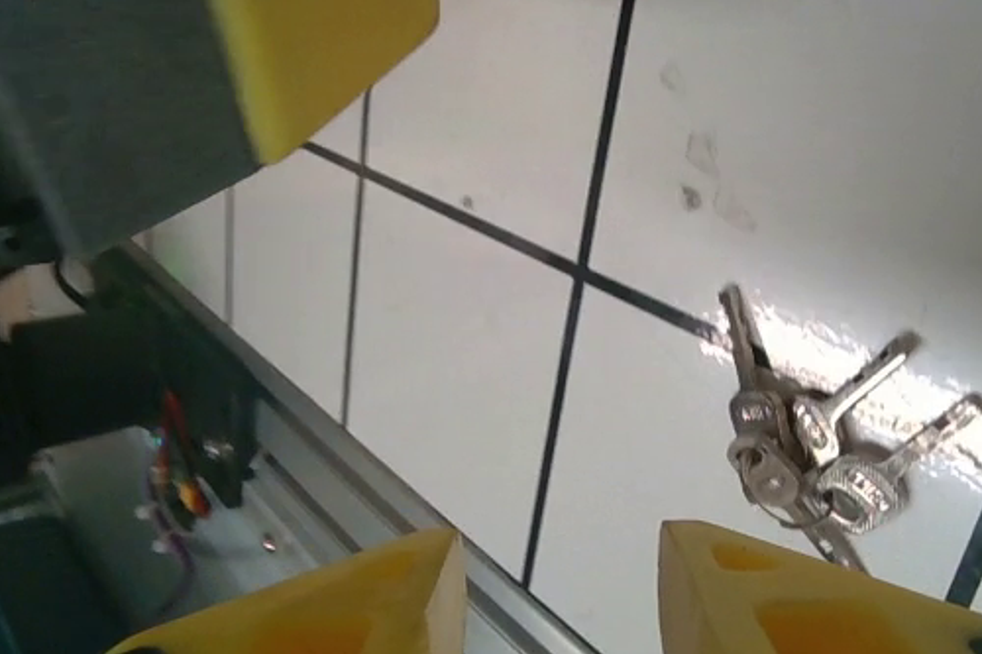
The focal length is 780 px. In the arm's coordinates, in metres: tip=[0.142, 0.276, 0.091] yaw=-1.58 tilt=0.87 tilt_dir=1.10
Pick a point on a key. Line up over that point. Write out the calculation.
Key: at (867, 493)
Spot straight below the gripper: (858, 423)
Gap right in the image ≈ 0.002 m
Gap up in the image ≈ -0.013 m
Image right, in the arm's axes = (cos(yaw), sin(yaw)) = (cos(-1.58), sin(-1.58)) = (-0.009, -1.000)
Image up, in the arm's axes = (-sin(yaw), cos(yaw)) = (1.000, -0.009)
Move = gap right · image right + gap up · image up = 0.002 · (-0.009, -1.000) + (-0.013) · (1.000, -0.009) = (-0.013, -0.002) m
New position = tip + move = (0.142, 0.276) + (-0.013, -0.002) = (0.129, 0.274) m
Length of the move = √((-0.013)² + (-0.002)²) = 0.013 m
Lined up before the move (within 0.02 m)? 0.013 < 0.02, so yes
